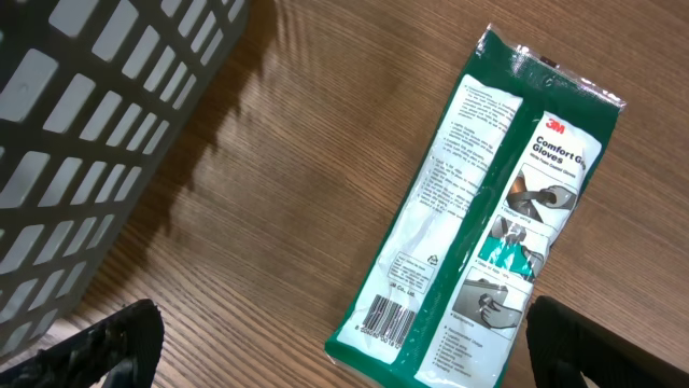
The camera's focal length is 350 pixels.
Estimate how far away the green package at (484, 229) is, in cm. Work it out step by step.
Real span ≈ 12.2 cm
Opposite edges: (408, 192), (545, 260)
Span in pixels = √((545 - 408)² + (260 - 192)²) = 153 px
Depth = focal length · real span / span in pixels = 350 · 12.2 / 153 = 27.9 cm
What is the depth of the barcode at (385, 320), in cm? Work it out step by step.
Real span ≈ 3.5 cm
Opposite edges: (369, 312), (408, 331)
Span in pixels = √((408 - 369)² + (331 - 312)²) = 43 px
Depth = focal length · real span / span in pixels = 350 · 3.5 / 43 = 28.5 cm
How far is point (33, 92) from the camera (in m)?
0.123
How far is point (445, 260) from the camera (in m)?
0.276
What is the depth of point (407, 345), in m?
0.268
